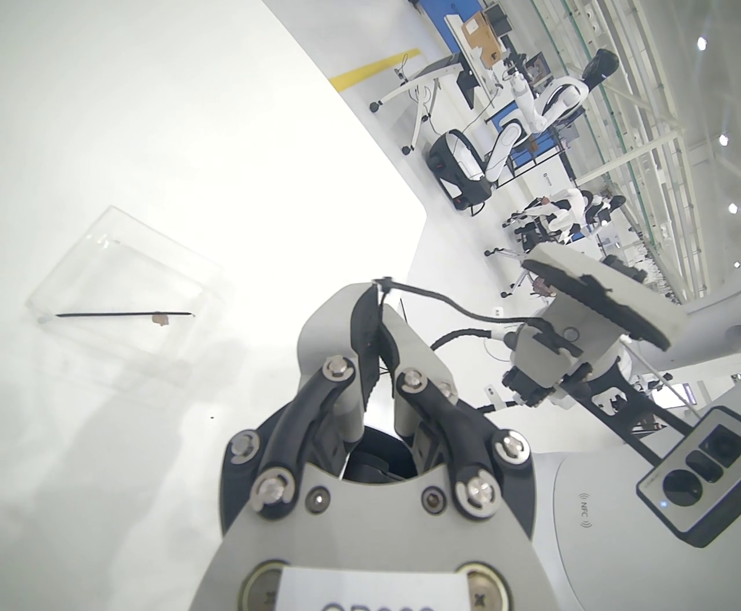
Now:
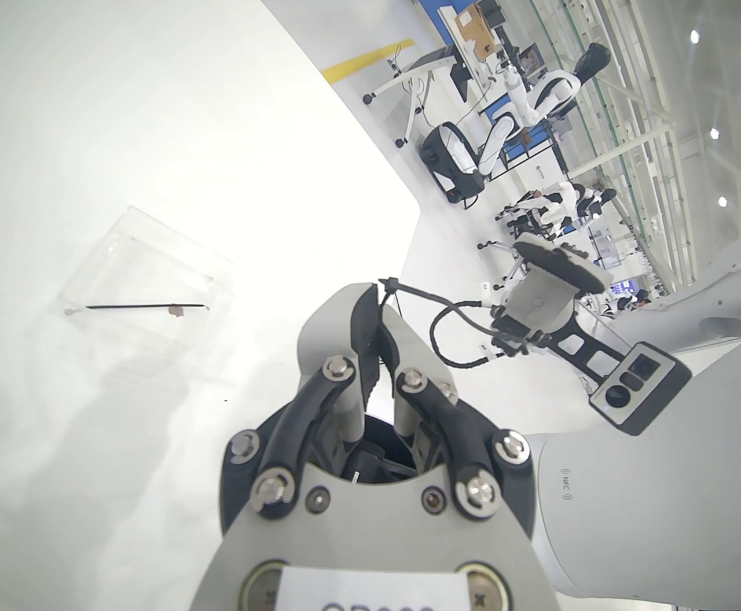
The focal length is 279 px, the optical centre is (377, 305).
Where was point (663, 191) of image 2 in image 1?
[673, 198]
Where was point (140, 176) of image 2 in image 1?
[128, 176]
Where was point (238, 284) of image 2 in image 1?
[231, 290]
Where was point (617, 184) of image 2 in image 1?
[625, 191]
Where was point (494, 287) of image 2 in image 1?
[502, 294]
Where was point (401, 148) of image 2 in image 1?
[407, 156]
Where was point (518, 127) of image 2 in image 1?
[526, 134]
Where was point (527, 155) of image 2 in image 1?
[534, 162]
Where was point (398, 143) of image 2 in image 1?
[404, 150]
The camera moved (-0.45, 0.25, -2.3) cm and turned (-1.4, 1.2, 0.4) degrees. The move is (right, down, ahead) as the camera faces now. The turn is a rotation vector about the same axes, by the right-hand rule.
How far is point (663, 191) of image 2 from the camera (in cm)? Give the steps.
Match in image 1: (673, 198)
Lens distortion: too large to triangulate
Estimated depth ≈ 444.4 cm
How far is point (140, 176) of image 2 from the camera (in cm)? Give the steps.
Match in image 1: (128, 176)
Lens distortion: too large to triangulate
Estimated depth ≈ 26.1 cm
